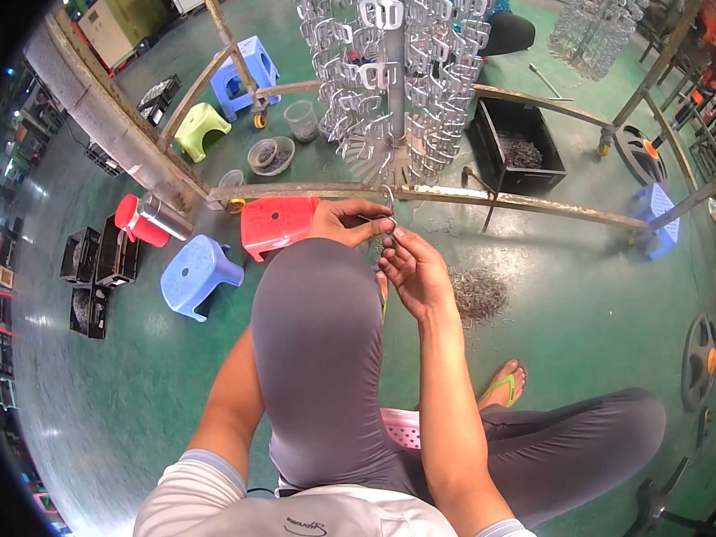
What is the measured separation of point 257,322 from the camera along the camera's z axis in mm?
220

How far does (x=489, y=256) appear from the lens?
736 mm

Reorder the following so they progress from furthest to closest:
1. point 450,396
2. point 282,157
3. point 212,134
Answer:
point 212,134 → point 282,157 → point 450,396

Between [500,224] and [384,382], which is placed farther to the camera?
[500,224]

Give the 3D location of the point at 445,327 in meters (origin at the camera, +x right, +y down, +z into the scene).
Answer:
(0.115, 0.079, 0.346)

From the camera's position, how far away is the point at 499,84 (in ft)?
2.952

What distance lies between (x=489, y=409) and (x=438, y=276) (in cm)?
43.5

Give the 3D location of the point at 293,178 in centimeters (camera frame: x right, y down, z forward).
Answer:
(-22.5, -30.3, 88.3)

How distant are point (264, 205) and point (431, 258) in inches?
22.74

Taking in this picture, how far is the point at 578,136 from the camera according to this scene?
79.5cm

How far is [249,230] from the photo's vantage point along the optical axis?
2.438 feet

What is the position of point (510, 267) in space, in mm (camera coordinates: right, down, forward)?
(444, -1, 720)

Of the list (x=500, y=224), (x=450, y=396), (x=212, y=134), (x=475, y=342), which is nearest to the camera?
(x=450, y=396)

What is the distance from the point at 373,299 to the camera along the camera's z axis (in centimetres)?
22.0

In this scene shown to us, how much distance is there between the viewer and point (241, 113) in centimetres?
101.0

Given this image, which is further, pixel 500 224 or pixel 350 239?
pixel 500 224

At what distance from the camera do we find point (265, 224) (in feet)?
2.449

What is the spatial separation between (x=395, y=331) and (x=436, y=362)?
0.362 m

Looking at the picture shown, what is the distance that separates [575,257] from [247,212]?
1.065 metres

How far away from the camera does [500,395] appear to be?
570 millimetres

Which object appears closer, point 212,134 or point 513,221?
point 513,221

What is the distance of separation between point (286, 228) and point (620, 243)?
1.181m

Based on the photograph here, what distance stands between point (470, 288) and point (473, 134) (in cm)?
58.2
